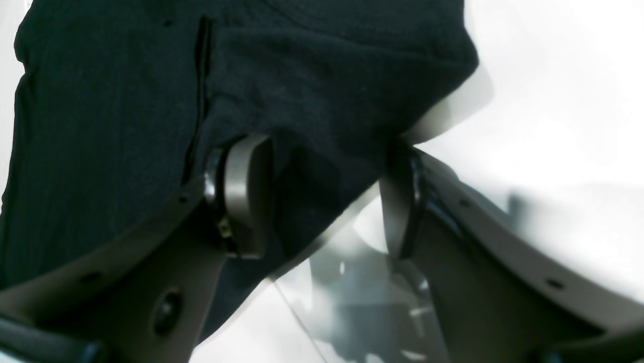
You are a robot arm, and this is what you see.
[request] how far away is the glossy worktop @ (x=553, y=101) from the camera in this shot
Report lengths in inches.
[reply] Somewhere near 4.8 in.
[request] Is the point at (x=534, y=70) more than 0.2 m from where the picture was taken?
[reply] No.
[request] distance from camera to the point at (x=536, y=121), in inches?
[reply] It's about 4.8 in away.
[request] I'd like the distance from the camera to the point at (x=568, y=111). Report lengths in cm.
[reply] Somewhere near 11.9 cm.
